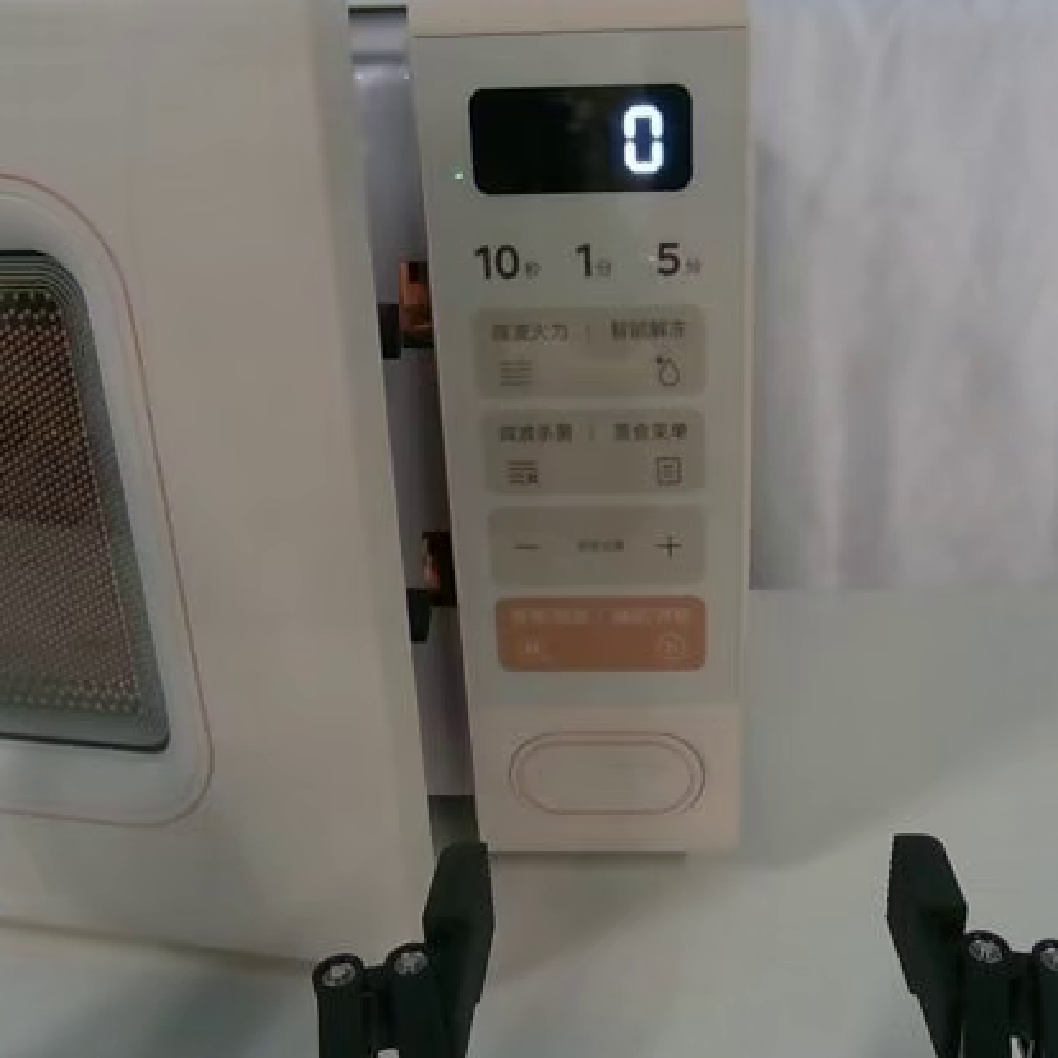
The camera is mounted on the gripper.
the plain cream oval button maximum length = 0.057 m.
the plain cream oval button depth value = 0.297 m.
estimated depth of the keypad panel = 0.260 m.
